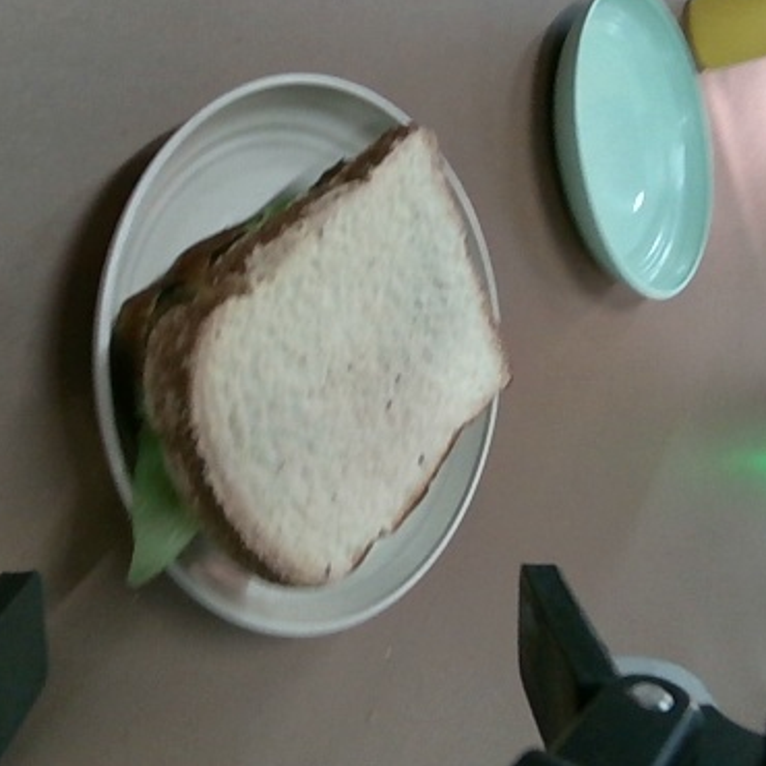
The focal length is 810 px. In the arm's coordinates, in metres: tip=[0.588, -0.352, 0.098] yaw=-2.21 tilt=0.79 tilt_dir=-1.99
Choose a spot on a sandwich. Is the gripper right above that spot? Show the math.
Sandwich: pixel (332, 377)
Where the gripper would land: (51, 510)
Gap right in the picture ≈ 0.057 m
Gap up in the picture ≈ 0.039 m
Picture right, in the arm's axes = (cos(yaw), sin(yaw)) = (cos(-2.21), sin(-2.21)) = (-0.597, -0.803)
Picture up, in the arm's axes = (-sin(yaw), cos(yaw)) = (0.803, -0.597)
Move = gap right * picture right + gap up * picture up = 0.057 * (-0.597, -0.803) + 0.039 * (0.803, -0.597) = (-0.003, -0.069) m
Target = tip + move = (0.588, -0.352) + (-0.003, -0.069) = (0.585, -0.421) m
Length of the move = sqrt((-0.003)^2 + (-0.069)^2) = 0.069 m
Lined up (within 0.02 m)? 0.069 >= 0.02, so no
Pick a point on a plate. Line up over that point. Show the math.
Plate: pixel (212, 168)
Where the gripper would land: (51, 510)
Gap right in the picture ≈ 0.056 m
Gap up in the picture ≈ 0.112 m
Picture right, in the arm's axes = (cos(yaw), sin(yaw)) = (cos(-2.21), sin(-2.21)) = (-0.597, -0.803)
Picture up, in the arm's axes = (-sin(yaw), cos(yaw)) = (0.803, -0.597)
Move = gap right * picture right + gap up * picture up = 0.056 * (-0.597, -0.803) + 0.112 * (0.803, -0.597) = (0.057, -0.112) m
Target = tip + move = (0.588, -0.352) + (0.057, -0.112) = (0.645, -0.464) m
Length of the move = sqrt(0.057^2 + (-0.112)^2) = 0.126 m
Lined up already (within 0.02 m)? 0.126 >= 0.02, so no
